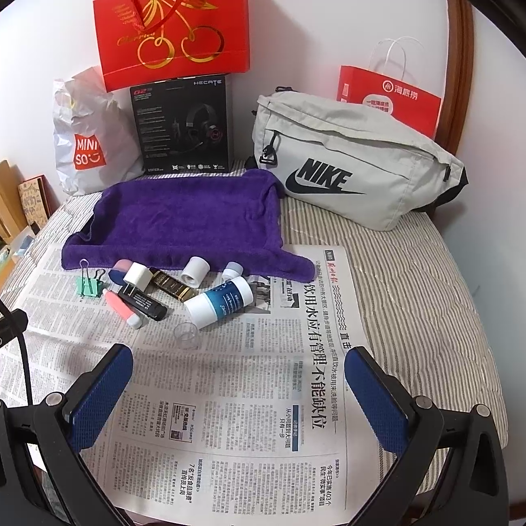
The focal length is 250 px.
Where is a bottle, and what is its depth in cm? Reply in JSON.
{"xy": [230, 296], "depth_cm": 27.8}
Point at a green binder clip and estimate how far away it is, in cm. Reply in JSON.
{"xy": [89, 287], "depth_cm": 31.7}
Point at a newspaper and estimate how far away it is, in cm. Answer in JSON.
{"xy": [246, 428], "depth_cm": 21.0}
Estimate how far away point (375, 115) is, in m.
0.32
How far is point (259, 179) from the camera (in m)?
0.44
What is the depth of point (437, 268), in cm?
34.3
